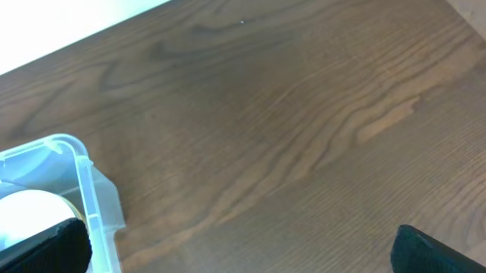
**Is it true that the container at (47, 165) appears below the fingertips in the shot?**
no

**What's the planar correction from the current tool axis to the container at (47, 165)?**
left 19.2 cm; down 9.0 cm

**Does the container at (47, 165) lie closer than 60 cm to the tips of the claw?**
yes

